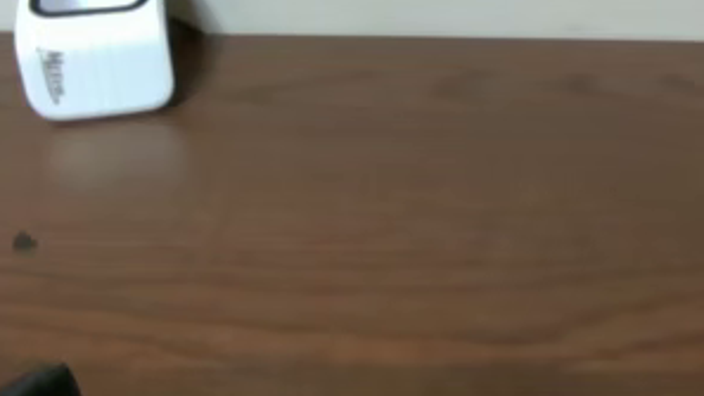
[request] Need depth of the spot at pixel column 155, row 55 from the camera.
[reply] 491 millimeters.
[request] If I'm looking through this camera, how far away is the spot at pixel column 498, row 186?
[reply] 426 millimeters.
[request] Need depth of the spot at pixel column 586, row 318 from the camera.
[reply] 336 millimeters.
